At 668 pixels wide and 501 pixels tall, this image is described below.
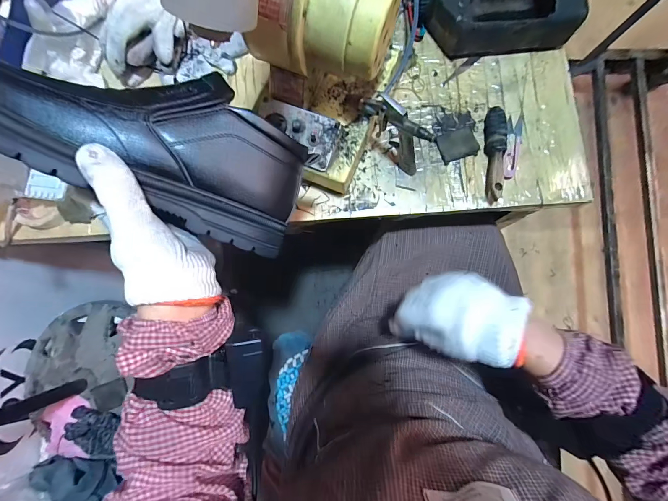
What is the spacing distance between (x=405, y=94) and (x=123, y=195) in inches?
16.95

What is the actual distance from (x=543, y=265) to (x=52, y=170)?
1135 mm

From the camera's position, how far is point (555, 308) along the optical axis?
0.956 meters

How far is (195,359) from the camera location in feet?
0.812

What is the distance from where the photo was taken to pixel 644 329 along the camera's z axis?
0.847 m

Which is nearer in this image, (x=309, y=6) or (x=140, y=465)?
(x=140, y=465)

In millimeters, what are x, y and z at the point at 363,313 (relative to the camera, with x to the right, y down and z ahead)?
(46, 99, 480)

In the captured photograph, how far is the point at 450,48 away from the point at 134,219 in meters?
0.503

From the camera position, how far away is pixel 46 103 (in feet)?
0.712

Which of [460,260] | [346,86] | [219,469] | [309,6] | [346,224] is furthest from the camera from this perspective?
[346,224]

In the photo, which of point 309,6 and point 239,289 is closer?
point 309,6

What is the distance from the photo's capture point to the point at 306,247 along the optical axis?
917 mm

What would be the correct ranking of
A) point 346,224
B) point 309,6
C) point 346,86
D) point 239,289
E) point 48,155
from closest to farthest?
point 48,155, point 309,6, point 346,86, point 346,224, point 239,289

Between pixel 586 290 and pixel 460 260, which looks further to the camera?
pixel 586 290

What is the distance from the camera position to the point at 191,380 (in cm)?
24.3

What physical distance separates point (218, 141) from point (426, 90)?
0.370m

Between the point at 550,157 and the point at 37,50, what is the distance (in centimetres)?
79.6

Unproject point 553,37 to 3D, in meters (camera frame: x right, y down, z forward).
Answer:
(0.332, -0.324, 0.462)

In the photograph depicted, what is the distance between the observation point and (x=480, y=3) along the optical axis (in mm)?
489

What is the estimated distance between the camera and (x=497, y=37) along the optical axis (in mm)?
450

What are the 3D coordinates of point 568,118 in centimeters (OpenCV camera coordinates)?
(36.5, -20.6, 47.6)

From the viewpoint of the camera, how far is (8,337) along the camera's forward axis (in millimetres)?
595

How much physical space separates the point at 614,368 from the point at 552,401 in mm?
58
